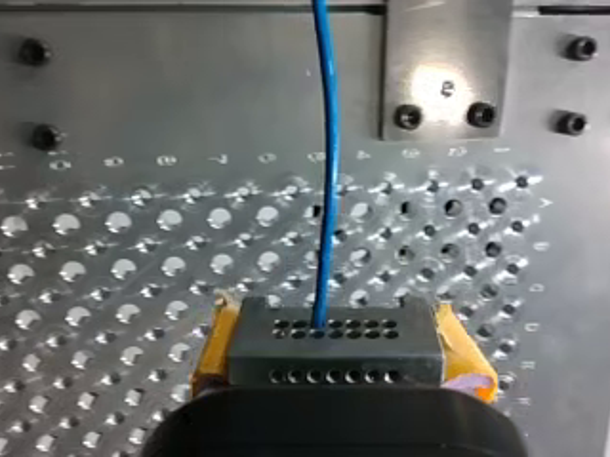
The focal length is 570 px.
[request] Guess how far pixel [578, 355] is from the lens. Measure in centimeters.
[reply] 27.4 cm.
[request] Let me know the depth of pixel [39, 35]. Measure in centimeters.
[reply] It's roughly 21.5 cm from the lens.
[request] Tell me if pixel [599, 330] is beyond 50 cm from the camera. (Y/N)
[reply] N
